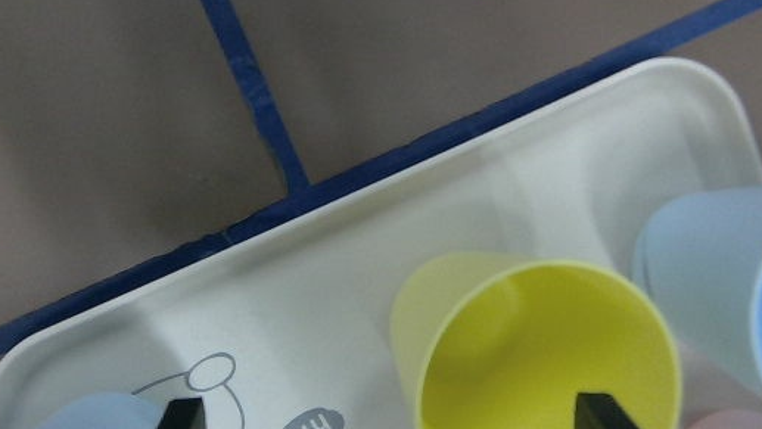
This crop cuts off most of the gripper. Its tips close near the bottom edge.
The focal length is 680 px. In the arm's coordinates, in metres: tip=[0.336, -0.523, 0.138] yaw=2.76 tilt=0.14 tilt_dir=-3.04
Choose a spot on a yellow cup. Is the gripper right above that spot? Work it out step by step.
Yellow cup: at (501, 335)
Going straight down, the gripper lands at: (327, 300)
Error right in the picture ≈ 0.067 m
Error up in the picture ≈ -0.012 m
Picture right, in the arm's axes = (cos(yaw), sin(yaw)) = (cos(2.76), sin(2.76)) = (-0.928, 0.372)
Picture up, in the arm's axes = (-sin(yaw), cos(yaw)) = (-0.372, -0.928)
Move = error right · picture right + error up · picture up = 0.067 · (-0.928, 0.372) + (-0.012) · (-0.372, -0.928) = (-0.058, 0.036) m
Goal = tip + move = (0.336, -0.523) + (-0.058, 0.036) = (0.278, -0.487) m
Length of the move = √((-0.058)² + 0.036²) = 0.068 m
Lined up (within 0.02 m)? 0.068 ≥ 0.02, so no
